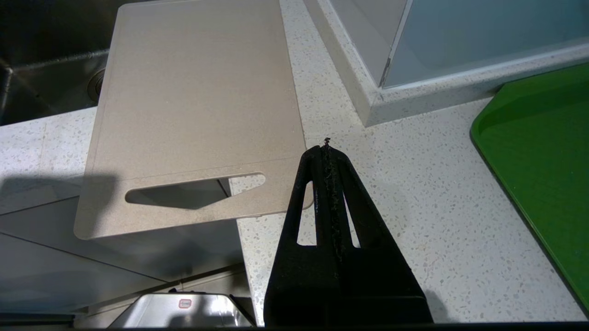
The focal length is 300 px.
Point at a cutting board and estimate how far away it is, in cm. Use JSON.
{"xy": [193, 106], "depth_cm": 36.8}
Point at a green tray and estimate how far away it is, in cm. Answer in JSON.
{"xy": [543, 151], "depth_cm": 33.4}
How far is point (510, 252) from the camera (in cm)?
28.3
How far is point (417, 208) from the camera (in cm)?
30.6
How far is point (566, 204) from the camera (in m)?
0.304
